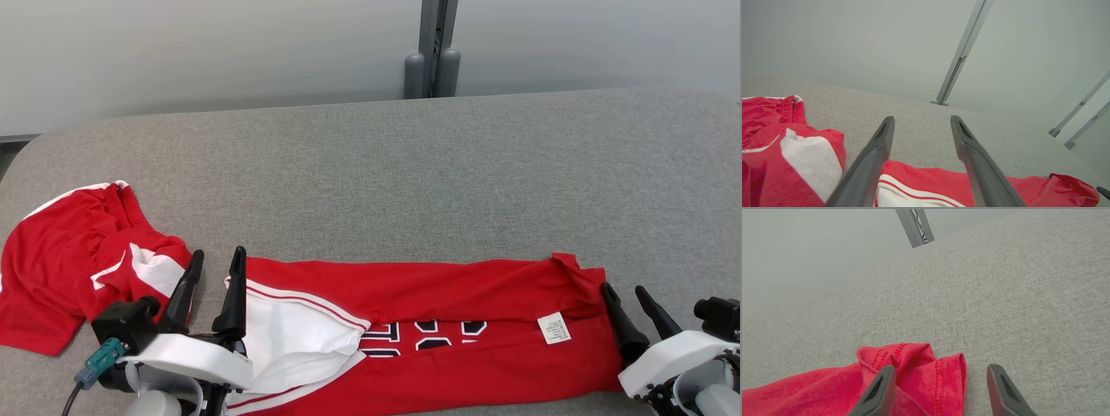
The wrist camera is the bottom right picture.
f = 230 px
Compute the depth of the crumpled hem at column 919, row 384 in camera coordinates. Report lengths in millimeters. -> Approx. 135 mm.
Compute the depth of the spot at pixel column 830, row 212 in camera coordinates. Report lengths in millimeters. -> Approx. 626 mm.
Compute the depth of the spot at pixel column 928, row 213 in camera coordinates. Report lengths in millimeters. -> Approx. 624 mm.
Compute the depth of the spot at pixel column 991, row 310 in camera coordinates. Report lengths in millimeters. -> Approx. 183 mm.
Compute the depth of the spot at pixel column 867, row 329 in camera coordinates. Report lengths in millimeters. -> Approx. 226 mm.
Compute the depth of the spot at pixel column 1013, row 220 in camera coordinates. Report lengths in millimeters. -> Approx. 319 mm.
